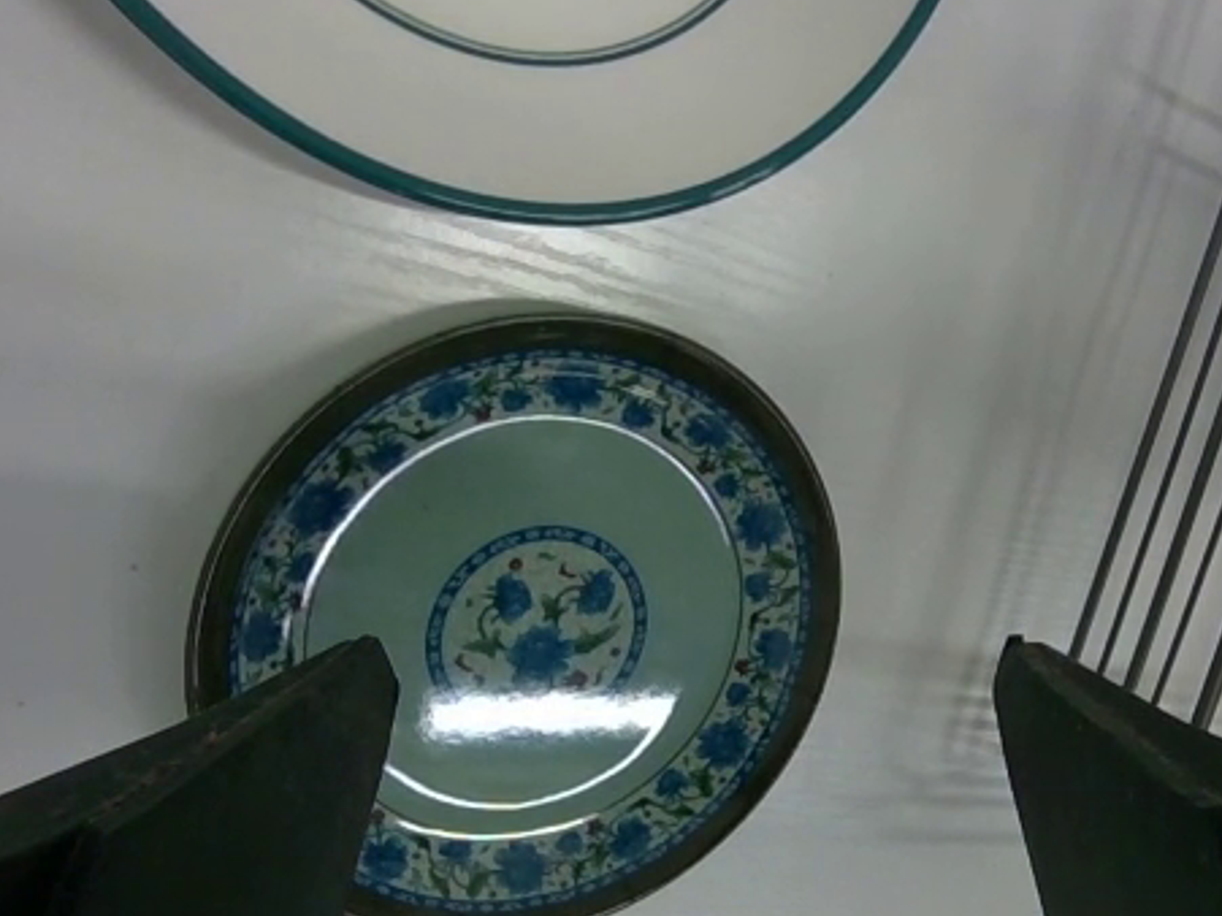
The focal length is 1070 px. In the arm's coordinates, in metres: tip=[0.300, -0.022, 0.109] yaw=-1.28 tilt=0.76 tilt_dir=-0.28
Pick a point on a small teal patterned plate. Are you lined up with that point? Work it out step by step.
Small teal patterned plate: at (573, 518)
Where the gripper would land if lowered vertically: (495, 517)
Gap right in the picture ≈ 0.018 m
Gap up in the picture ≈ -0.002 m
Picture right, in the arm's axes = (cos(yaw), sin(yaw)) = (cos(-1.28), sin(-1.28)) = (0.287, -0.958)
Picture up, in the arm's axes = (-sin(yaw), cos(yaw)) = (0.958, 0.287)
Move = gap right × picture right + gap up × picture up = 0.018 × (0.287, -0.958) + (-0.002) × (0.958, 0.287) = (0.003, -0.018) m
New position = tip + move = (0.300, -0.022) + (0.003, -0.018) = (0.303, -0.040) m
Distance to move = √(0.003² + (-0.018)²) = 0.018 m
Lined up (within 0.02 m)? 0.018 < 0.02, so yes
